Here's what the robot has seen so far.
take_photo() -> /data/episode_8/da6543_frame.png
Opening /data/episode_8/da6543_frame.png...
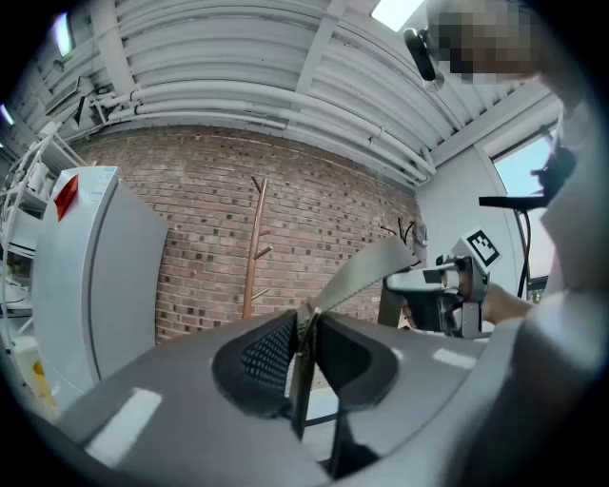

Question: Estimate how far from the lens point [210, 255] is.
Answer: around 82.1 cm

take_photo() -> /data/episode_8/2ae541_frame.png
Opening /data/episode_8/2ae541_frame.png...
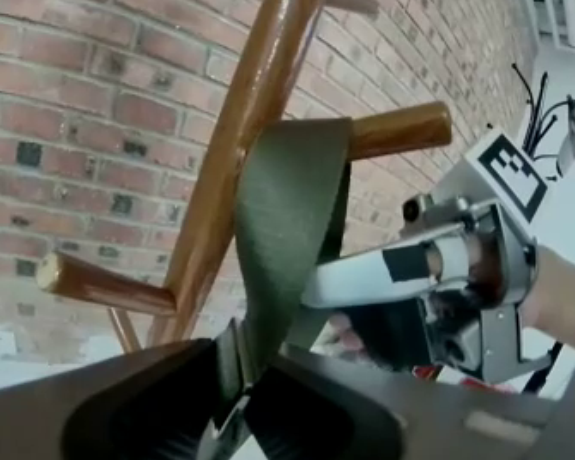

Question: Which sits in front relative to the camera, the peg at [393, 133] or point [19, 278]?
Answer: the peg at [393, 133]

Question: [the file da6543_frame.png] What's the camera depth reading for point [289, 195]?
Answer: around 109.5 cm

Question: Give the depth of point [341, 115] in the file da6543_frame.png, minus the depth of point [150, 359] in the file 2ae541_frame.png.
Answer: 86.7 cm

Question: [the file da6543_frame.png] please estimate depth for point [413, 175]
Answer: around 154.5 cm

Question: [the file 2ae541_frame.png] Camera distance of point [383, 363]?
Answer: around 18.3 cm

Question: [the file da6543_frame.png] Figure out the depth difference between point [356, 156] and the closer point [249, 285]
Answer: around 90.3 cm

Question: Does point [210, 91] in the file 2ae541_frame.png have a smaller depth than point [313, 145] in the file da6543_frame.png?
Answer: yes

